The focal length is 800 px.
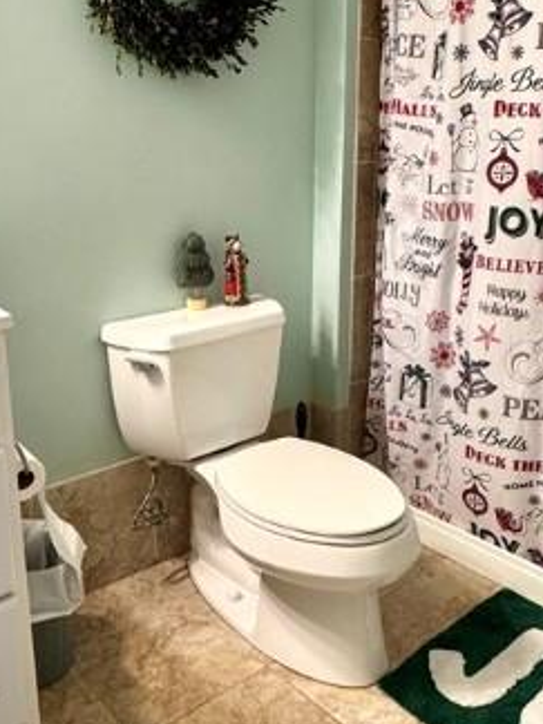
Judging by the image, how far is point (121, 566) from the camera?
2088 millimetres

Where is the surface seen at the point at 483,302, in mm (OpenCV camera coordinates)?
(524, -151, 1934)

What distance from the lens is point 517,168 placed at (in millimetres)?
1792

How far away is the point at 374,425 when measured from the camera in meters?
2.36

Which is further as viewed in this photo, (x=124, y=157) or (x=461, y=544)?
(x=461, y=544)

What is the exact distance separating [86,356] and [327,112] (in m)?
0.90

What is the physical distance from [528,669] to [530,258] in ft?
3.02

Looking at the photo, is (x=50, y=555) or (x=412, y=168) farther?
(x=412, y=168)

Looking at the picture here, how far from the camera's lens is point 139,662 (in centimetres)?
182

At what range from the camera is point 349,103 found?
206cm

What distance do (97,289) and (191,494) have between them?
0.62 m

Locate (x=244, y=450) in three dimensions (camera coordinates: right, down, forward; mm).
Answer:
(-61, 202, 1908)

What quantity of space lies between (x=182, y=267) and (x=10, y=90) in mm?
552

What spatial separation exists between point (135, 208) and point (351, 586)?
3.19 ft

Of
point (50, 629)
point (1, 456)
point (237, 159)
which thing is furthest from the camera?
point (237, 159)

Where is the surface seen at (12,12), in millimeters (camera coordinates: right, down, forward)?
(-521, -710, 1579)

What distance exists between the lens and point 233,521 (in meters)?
1.71

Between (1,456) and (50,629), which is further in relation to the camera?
(50,629)

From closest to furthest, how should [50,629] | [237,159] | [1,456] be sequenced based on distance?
1. [1,456]
2. [50,629]
3. [237,159]

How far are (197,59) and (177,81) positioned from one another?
0.07 meters

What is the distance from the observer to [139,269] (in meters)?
1.91

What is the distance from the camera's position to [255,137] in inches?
79.8

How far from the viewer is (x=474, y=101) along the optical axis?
1841 millimetres
